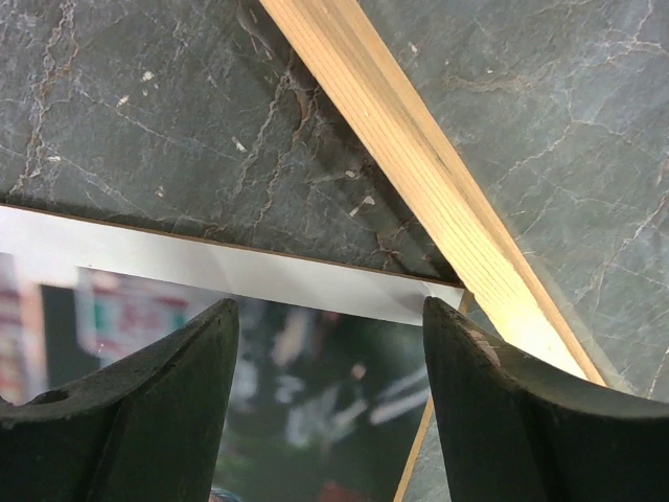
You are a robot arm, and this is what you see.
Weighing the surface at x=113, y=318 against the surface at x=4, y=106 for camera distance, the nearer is the surface at x=4, y=106.
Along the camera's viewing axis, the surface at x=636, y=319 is 0.160 m out.
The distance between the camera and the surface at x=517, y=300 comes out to 0.134 m.
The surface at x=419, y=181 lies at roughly 0.121 m from the camera.
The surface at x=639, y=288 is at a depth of 0.155 m.
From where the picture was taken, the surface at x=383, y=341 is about 0.158 m away.
